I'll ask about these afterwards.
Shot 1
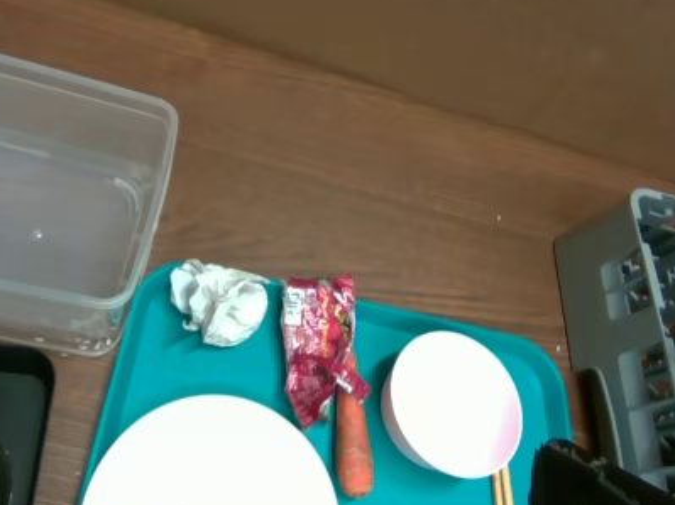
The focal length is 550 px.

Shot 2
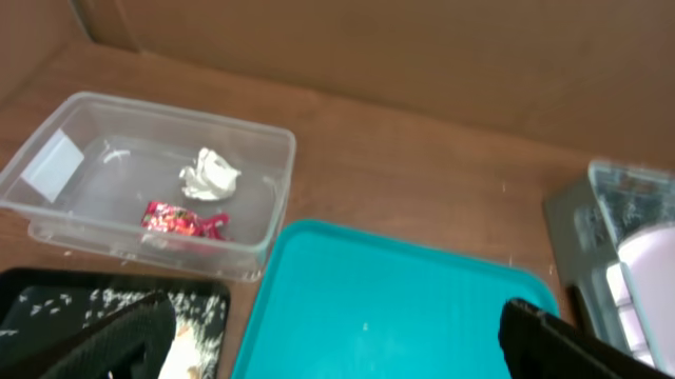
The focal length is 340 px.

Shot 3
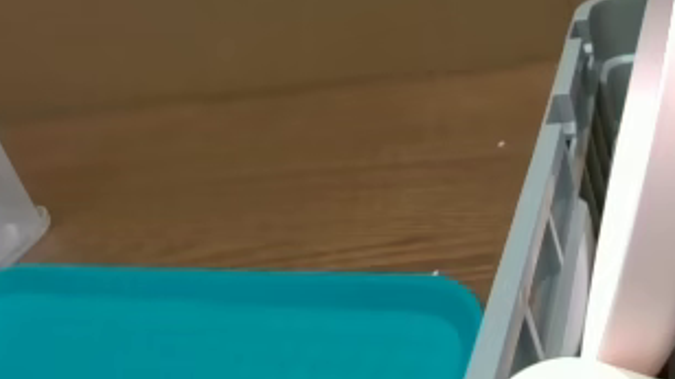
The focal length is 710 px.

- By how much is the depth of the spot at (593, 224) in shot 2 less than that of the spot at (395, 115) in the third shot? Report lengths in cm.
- 12.4 cm
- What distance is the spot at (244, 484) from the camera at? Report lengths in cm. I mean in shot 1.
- 40.7 cm
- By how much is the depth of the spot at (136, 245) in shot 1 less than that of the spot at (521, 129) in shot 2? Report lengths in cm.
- 22.1 cm
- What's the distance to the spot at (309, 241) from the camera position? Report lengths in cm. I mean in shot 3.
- 49.2 cm
